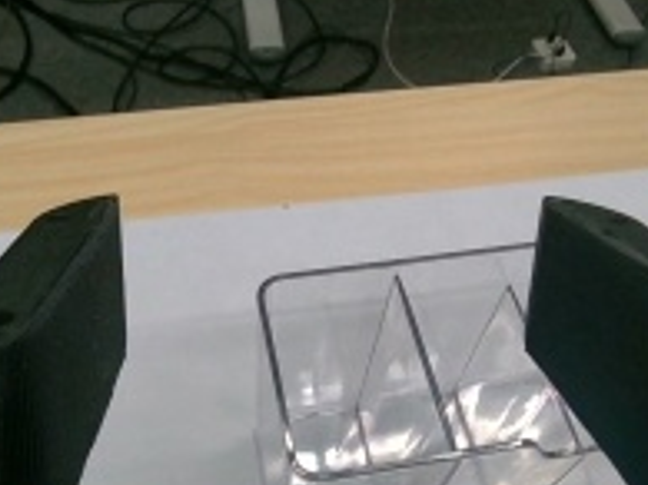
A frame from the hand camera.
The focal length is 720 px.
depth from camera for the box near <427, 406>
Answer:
11.8 in.
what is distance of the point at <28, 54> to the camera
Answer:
52.8 in, roughly.
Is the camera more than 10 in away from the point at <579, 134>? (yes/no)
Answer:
yes
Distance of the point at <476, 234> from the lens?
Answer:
I'd say 14.3 in.
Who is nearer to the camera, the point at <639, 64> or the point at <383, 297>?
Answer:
Going with the point at <383, 297>.
